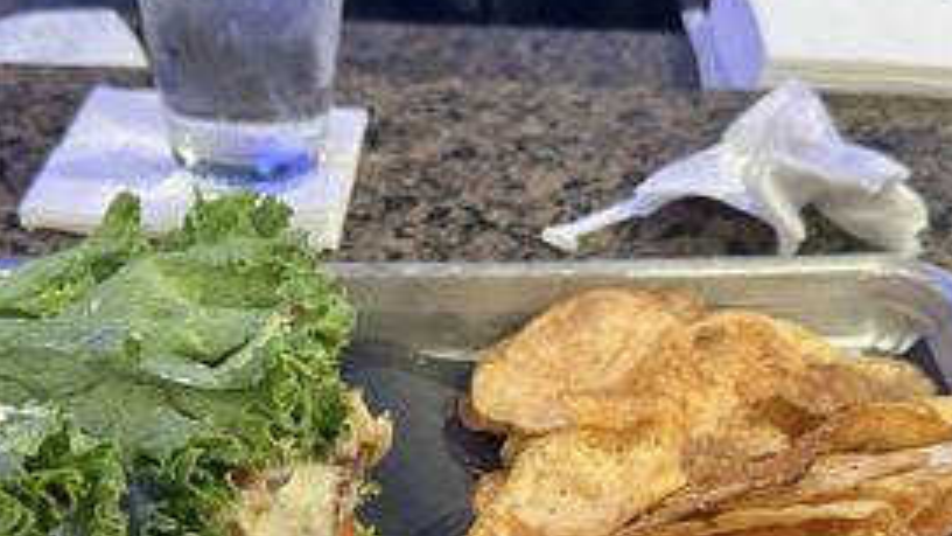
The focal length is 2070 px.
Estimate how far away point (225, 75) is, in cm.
65.8
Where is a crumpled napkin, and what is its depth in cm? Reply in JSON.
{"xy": [782, 180], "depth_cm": 66.7}
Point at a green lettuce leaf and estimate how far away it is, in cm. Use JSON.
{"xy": [78, 513], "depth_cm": 43.9}
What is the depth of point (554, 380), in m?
0.563
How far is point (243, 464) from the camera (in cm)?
45.9
